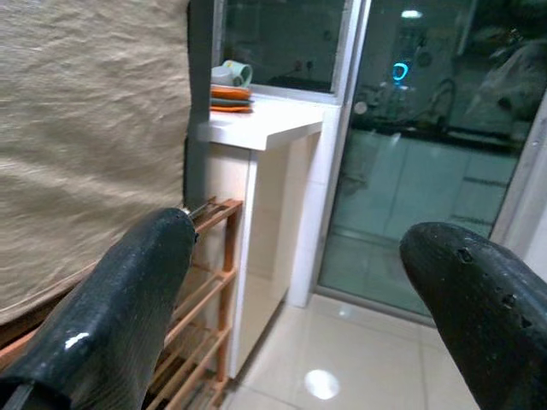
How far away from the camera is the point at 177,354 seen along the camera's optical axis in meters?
0.734

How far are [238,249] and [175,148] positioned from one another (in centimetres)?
35.8

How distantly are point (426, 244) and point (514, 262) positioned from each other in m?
0.022

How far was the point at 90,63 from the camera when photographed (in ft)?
1.160

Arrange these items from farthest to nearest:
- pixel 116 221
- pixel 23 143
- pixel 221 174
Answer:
1. pixel 221 174
2. pixel 116 221
3. pixel 23 143

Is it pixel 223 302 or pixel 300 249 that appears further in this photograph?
pixel 300 249

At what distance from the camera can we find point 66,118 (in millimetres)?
344

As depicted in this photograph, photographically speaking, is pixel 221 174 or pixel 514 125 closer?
pixel 221 174

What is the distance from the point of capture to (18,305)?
348mm

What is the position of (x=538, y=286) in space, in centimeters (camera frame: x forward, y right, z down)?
(6.4, 5.0, 1.6)

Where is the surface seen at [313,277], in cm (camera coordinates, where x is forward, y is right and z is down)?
(126.0, 15.0, 27.7)

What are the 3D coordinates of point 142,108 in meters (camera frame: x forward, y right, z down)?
(0.430, -0.163, -0.117)

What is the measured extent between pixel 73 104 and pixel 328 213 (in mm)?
932

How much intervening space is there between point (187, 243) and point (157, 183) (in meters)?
0.424

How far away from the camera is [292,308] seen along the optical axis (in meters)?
1.272

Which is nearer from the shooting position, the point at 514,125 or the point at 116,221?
the point at 116,221

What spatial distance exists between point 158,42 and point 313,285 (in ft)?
3.467

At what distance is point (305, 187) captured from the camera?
110.8 cm

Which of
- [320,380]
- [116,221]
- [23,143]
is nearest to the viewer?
[23,143]

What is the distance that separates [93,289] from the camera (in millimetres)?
61

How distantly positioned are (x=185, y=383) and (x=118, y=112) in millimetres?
639

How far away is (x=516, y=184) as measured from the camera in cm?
101.5

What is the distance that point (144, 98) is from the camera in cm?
42.7
